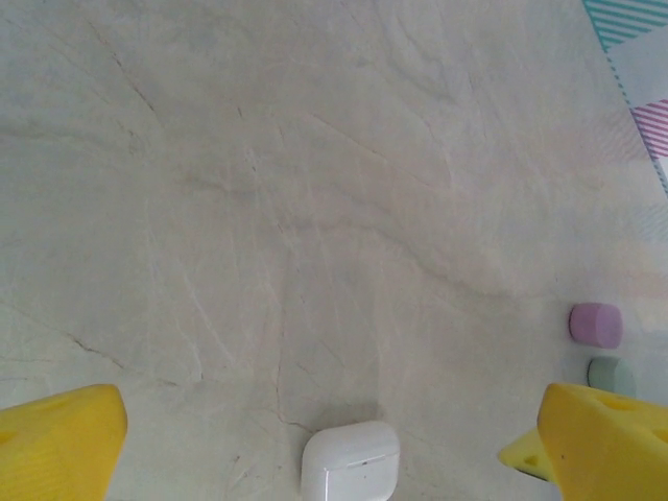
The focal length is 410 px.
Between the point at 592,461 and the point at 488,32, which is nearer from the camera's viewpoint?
the point at 592,461

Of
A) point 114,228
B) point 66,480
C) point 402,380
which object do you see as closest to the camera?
point 66,480

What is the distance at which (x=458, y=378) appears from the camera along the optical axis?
0.941 feet

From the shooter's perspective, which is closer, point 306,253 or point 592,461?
point 592,461

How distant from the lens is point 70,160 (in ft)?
0.520

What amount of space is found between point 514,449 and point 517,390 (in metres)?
0.146

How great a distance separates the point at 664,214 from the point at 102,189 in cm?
64.3

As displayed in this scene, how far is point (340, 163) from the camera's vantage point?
233 mm

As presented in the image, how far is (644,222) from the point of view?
0.488 m

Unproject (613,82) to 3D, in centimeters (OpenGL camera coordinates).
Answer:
(31.4, 18.6, -44.7)

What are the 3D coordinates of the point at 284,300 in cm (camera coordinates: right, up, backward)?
(-2.2, -2.5, -21.1)

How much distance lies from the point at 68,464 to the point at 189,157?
0.139 metres

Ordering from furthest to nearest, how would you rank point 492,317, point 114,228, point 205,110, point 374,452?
point 492,317, point 374,452, point 205,110, point 114,228

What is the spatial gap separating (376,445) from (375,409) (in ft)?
0.088

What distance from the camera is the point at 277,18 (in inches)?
8.34

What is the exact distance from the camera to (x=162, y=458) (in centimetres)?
17.5

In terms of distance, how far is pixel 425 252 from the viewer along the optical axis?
27.1 cm

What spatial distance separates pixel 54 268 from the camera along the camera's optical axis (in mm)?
155

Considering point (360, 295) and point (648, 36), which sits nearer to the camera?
point (360, 295)

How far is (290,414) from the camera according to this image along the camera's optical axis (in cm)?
21.1

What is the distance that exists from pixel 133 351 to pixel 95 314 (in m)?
0.021

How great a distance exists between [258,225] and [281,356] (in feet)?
0.220

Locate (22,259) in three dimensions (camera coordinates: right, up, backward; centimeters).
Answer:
(-11.3, -0.3, -15.0)
